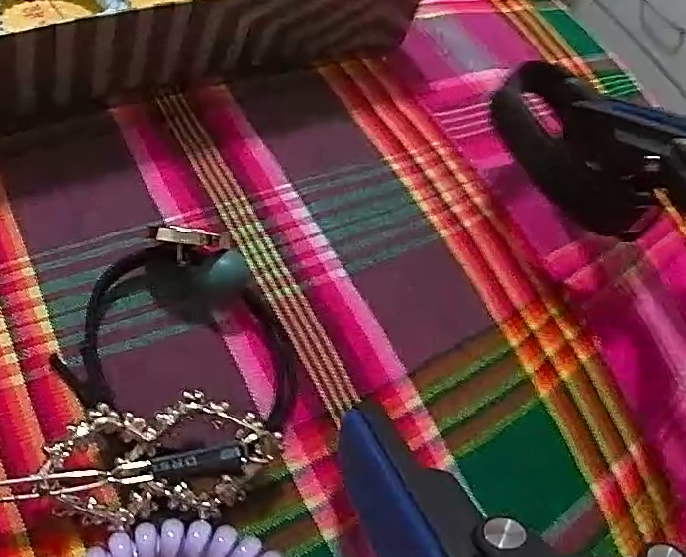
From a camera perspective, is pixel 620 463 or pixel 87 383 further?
pixel 620 463

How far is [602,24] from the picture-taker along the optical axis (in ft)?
3.17

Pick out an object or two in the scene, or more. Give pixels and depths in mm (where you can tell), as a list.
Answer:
- black hair tie [188, 309]
- gold hair clip [149, 461]: 113 mm

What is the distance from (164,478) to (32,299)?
5.4cm

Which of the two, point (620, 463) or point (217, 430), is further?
point (620, 463)

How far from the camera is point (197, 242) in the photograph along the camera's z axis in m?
0.14

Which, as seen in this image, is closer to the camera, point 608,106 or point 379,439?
point 379,439

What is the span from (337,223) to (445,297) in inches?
1.48

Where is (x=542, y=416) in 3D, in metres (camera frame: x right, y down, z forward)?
(0.059, 0.038, 0.164)

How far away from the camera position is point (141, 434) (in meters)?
0.12

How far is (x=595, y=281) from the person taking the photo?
7.90 inches

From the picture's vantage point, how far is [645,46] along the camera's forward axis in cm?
92.0

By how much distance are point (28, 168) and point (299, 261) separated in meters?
0.08

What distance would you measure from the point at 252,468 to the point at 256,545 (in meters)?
0.02

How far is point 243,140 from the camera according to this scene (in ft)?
0.58

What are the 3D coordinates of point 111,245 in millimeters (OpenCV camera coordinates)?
(-57, -8, 143)

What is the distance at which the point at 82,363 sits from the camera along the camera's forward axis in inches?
4.95

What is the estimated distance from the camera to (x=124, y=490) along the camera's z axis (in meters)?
0.11
